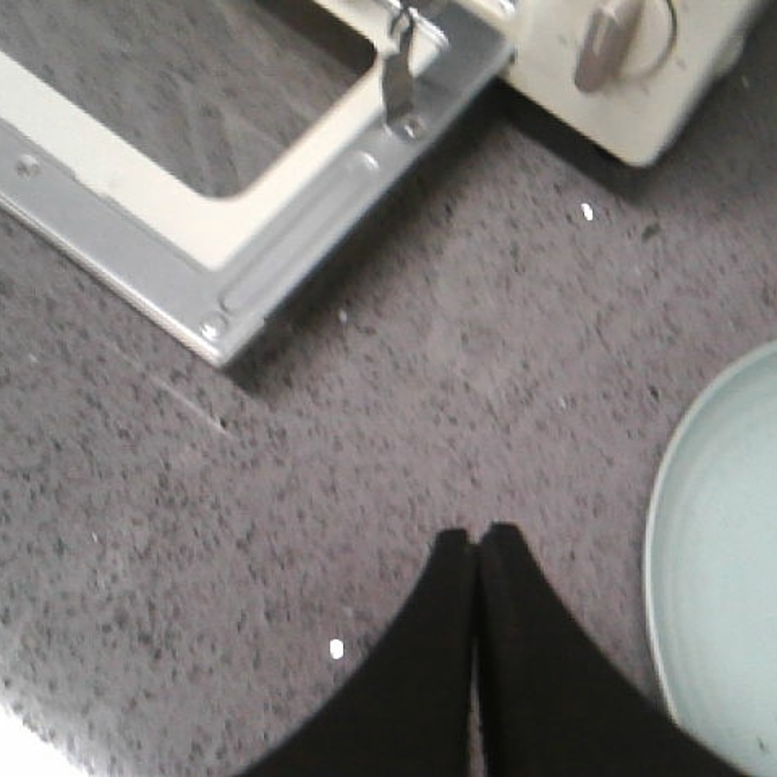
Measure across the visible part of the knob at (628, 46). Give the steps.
Real size ≈ 2.8 cm
Edge pixels: (581, 46), (669, 46)
Apparent size = 669 - 581 = 88 px
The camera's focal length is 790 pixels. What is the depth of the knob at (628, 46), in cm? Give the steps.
Distance = focal length × real size / apparent size = 790 × 2.8 / 88 = 25.1 cm
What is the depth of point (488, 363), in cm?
28.8
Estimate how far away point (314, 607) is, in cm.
24.1
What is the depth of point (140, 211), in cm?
24.7
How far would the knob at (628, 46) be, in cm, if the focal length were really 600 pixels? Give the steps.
Distance = focal length × real size / apparent size = 600 × 2.8 / 88 = 19.1 cm
